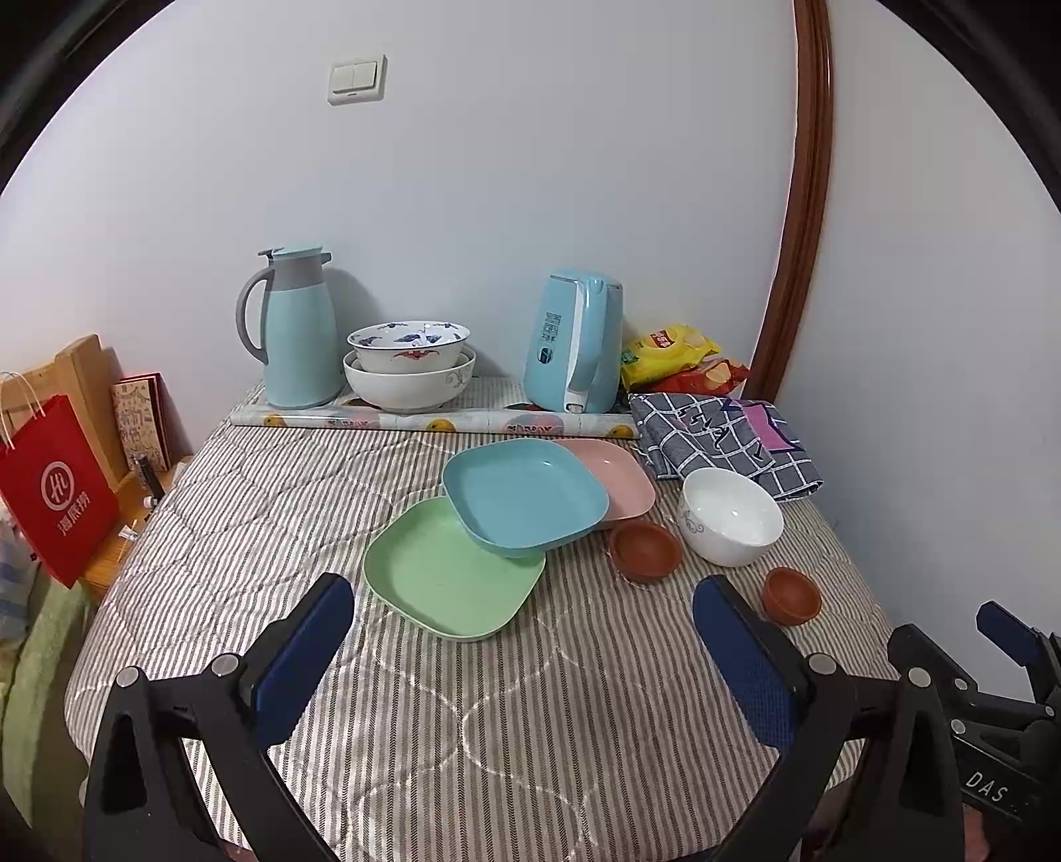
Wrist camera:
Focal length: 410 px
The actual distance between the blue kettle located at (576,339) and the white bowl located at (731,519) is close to 29.5 centimetres.
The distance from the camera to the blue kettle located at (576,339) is 51.0 centimetres.
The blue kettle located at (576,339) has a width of 13.1 centimetres.
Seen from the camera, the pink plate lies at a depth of 45.8 centimetres.
